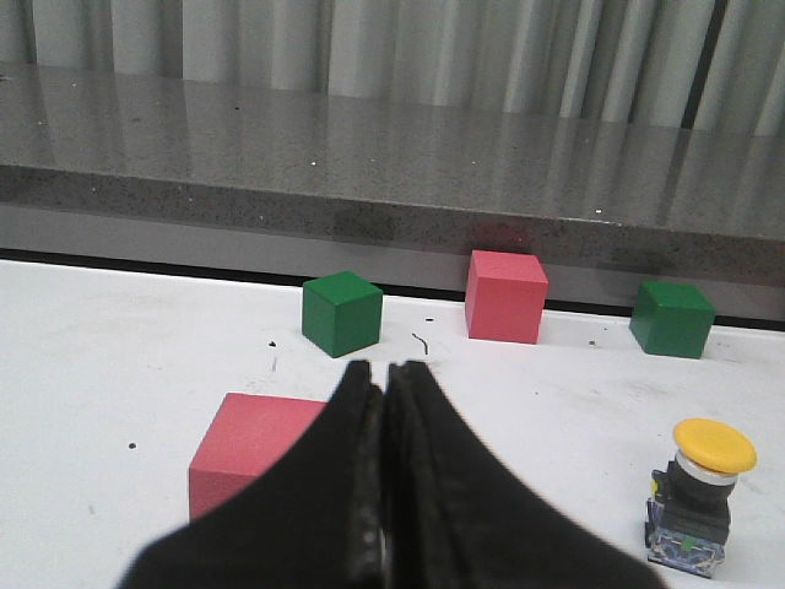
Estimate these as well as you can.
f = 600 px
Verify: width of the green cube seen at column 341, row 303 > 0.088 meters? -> no
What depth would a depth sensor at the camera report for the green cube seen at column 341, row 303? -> ~0.463 meters
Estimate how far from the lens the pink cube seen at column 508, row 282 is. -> ~0.504 meters
